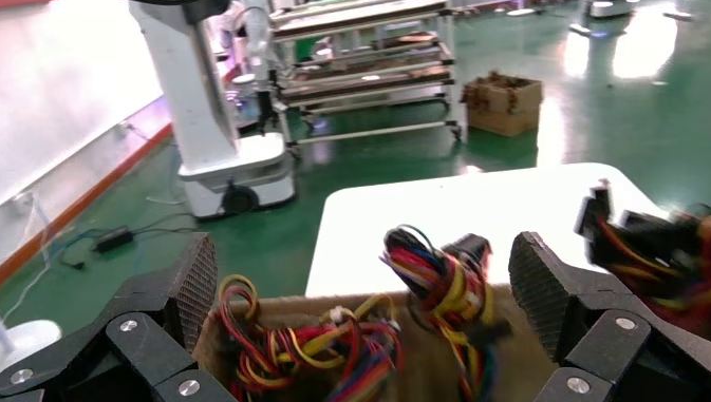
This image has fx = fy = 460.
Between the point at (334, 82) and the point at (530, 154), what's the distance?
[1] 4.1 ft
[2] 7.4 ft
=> 1
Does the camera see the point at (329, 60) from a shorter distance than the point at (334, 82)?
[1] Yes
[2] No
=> 2
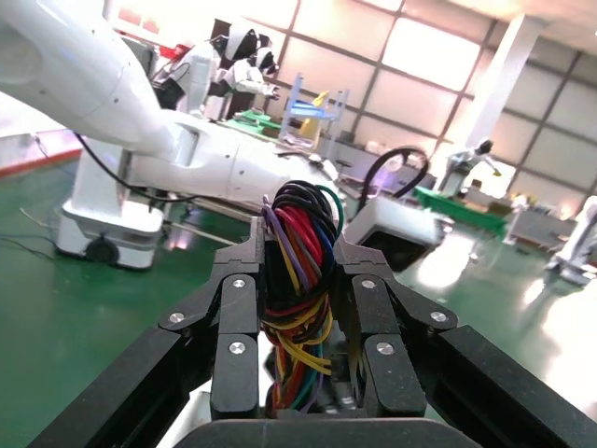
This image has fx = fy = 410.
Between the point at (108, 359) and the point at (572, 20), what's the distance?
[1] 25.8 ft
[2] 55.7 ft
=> 1
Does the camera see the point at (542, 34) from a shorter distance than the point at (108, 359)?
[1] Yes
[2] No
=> 2
